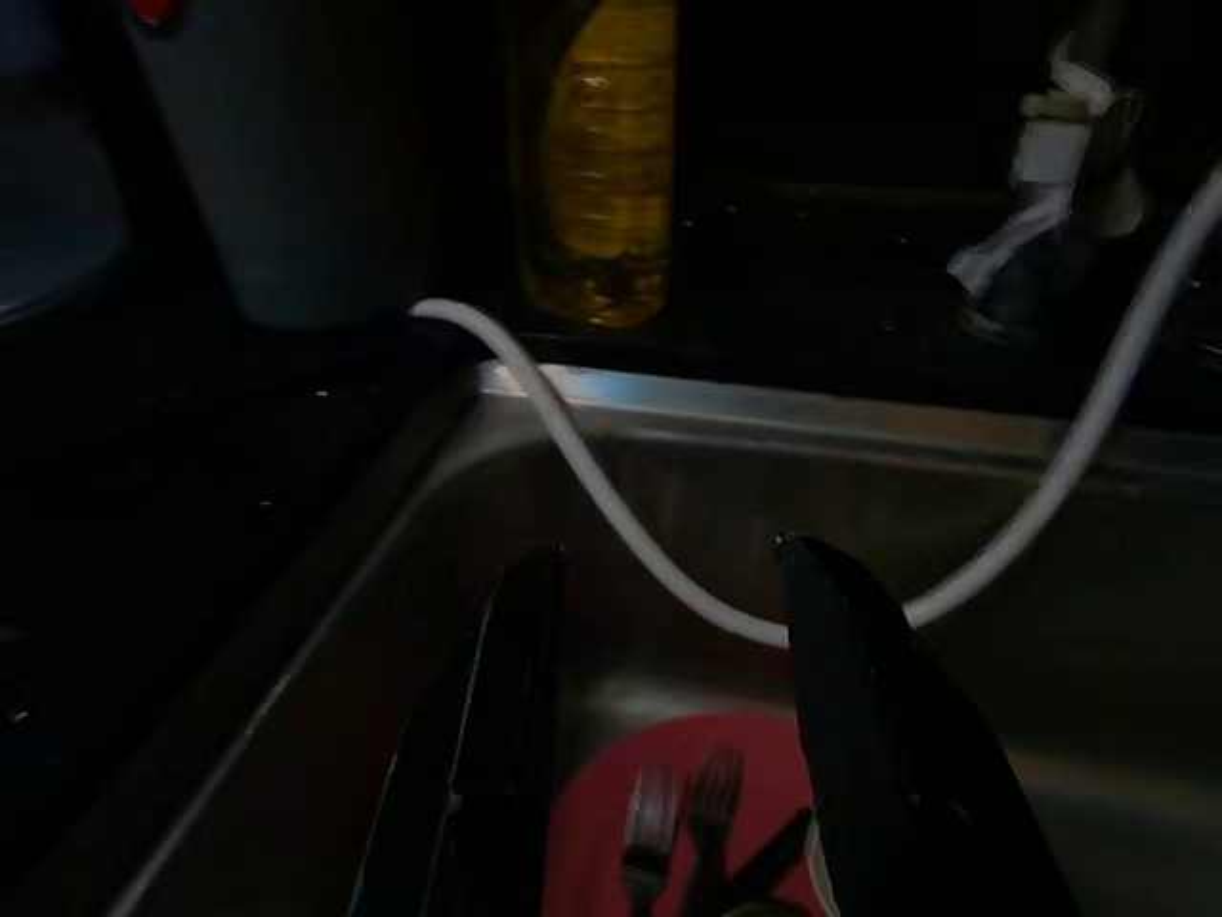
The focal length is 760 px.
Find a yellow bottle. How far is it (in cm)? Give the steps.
Pixel: (596, 142)
Endpoints: (517, 160), (673, 164)
Size in the image = √((673 − 517)² + (164 − 160)²) = 156 px
True size ≈ 7.7 cm
Depth = focal length × true size ÷ size in the image = 760 × 7.7 ÷ 156 = 37.5 cm
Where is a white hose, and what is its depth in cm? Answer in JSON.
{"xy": [1177, 256], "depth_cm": 27.3}
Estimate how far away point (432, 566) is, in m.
0.34
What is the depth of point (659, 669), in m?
0.43
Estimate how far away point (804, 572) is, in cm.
10.0
